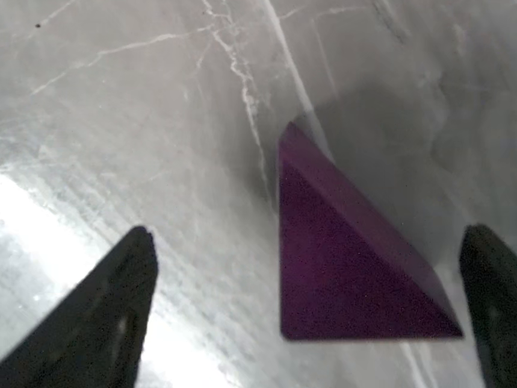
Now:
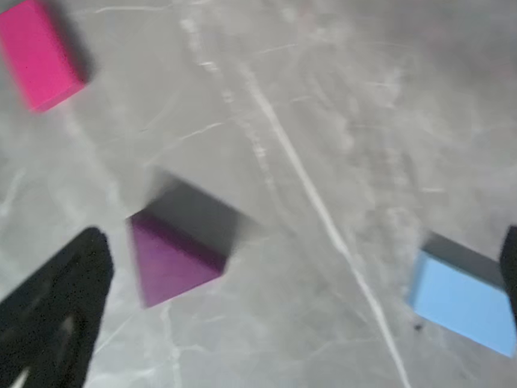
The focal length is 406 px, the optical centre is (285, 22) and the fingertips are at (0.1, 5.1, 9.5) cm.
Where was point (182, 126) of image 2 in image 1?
[107, 30]
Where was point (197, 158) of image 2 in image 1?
[129, 90]
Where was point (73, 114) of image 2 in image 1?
out of view
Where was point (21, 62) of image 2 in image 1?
out of view
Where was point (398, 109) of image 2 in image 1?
out of view
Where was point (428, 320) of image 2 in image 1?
out of view
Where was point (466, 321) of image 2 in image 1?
out of view
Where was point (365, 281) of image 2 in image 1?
out of view
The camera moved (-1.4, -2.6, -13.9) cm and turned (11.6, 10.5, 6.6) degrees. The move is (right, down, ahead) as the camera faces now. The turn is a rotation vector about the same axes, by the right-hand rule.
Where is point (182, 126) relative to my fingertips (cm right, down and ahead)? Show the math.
In image 1: (107, 30)
Lens distortion: small
With the camera's turn undone = (107, 30) rotated by (-11.6, -10.5, -6.6) degrees = (9, 148)
Parallax in x = 9 - 182 = -173 px
Pixels from centre = 9 - 285 = -276 px
Depth = (focal length * move right - pixels from centre * move ahead) / parallax = (406 * (-1.4) - (-276) * (-13.9)) / (-173) = (-568.4 - 3836.4) / (-173) = -4404.8 / (-173) = 25.5 cm
Right of the camera ~ -6.5 cm
Down from the camera ~ 6.1 cm
Offset = (right, down, depth) - fingertips = (-6.5, 6.1, 25.5) - (0.1, 5.1, 9.5) = (-6.6, 1.0, 16.0) cm
Is that point where the fingertips would close? no
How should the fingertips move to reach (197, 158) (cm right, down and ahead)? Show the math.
In image 1: (129, 90)
Lens distortion: small
With the camera's turn undone = (129, 90) rotated by (-11.6, -10.5, -6.6) degrees = (38, 216)
Parallax in x = 38 - 197 = -159 px
Pixels from centre = 38 - 285 = -247 px
Depth = (focal length * move right - pixels from centre * move ahead) / parallax = (406 * (-1.4) - (-247) * (-13.9)) / (-159) = (-568.4 - 3433.3) / (-159) = -4001.7 / (-159) = 25.2 cm
Right of the camera ~ -5.5 cm
Down from the camera ~ 7.9 cm
Offset = (right, down, depth) - fingertips = (-5.5, 7.9, 25.2) - (0.1, 5.1, 9.5) = (-5.6, 2.8, 15.7) cm
Is that point where the fingertips would close? no
